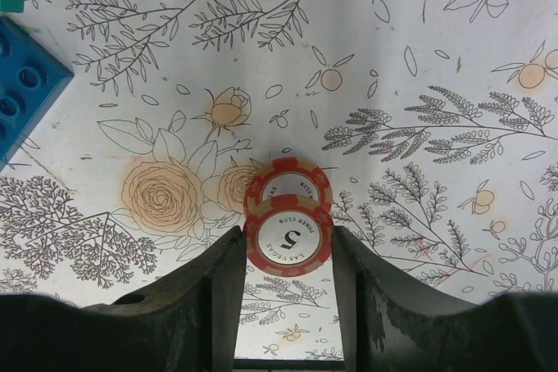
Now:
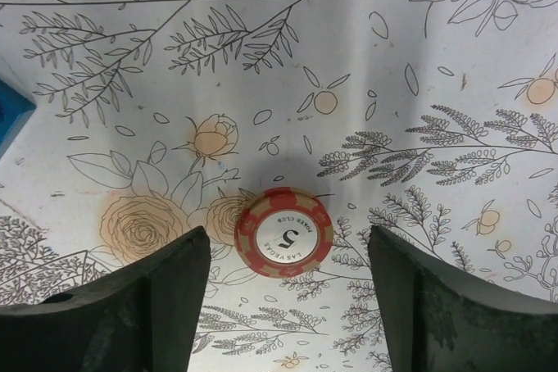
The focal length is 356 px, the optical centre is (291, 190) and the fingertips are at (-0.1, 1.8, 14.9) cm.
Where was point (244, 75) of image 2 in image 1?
[259, 52]
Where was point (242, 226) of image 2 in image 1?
[252, 193]
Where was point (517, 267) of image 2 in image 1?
[511, 249]
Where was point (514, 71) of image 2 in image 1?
[506, 56]
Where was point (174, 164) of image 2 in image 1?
[192, 133]
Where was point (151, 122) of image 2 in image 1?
[174, 93]
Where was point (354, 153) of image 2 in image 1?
[356, 129]
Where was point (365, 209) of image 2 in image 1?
[365, 183]
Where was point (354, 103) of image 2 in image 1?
[357, 81]
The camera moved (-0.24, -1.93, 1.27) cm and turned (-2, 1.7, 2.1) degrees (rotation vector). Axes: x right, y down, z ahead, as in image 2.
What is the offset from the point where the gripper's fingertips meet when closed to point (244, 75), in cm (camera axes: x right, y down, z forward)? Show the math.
In image 1: (259, 52)
Lens distortion: small
With the camera's turn undone = (259, 52) rotated by (2, -1.7, -2.1) degrees = (242, 39)
Parallax in y = 39 - 75 = -36 px
Pixels from centre = 39 - 190 = -151 px
Depth = (focal length * move down - pixels from centre * move ahead) / parallax = (356 * (-1.93) - (-151) * 1.27) / (-36) = (-687.08 - (-191.77)) / (-36) = -495.31 / (-36) = 13.8 cm
Right of the camera = (x - centre x) * depth / focal length = (244 - 291) * 13.8 / 356 = -1.8 cm
Down from the camera = (y - centre y) * depth / focal length = (75 - 190) * 13.8 / 356 = -4.5 cm
Offset = (right, down, depth) - fingertips = (-1.8, -4.5, 13.8) - (-0.1, 1.8, 14.9) = (-1.7, -6.3, -1.1) cm
Between the fingers? no
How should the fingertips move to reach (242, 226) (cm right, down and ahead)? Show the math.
In image 1: (252, 193)
Lens distortion: small
With the camera's turn undone = (252, 193) rotated by (2, -1.7, -2.1) degrees = (241, 182)
Parallax in y = 182 - 226 = -44 px
Pixels from centre = 182 - 190 = -8 px
Depth = (focal length * move down - pixels from centre * move ahead) / parallax = (356 * (-1.93) - (-8) * 1.27) / (-44) = (-687.08 - (-10.16)) / (-44) = -676.92 / (-44) = 15.4 cm
Right of the camera = (x - centre x) * depth / focal length = (242 - 291) * 15.4 / 356 = -2.1 cm
Down from the camera = (y - centre y) * depth / focal length = (226 - 190) * 15.4 / 356 = 1.6 cm
Offset = (right, down, depth) - fingertips = (-2.1, 1.6, 15.4) - (-0.1, 1.8, 14.9) = (-2.0, -0.2, 0.5) cm
Between the fingers? maybe
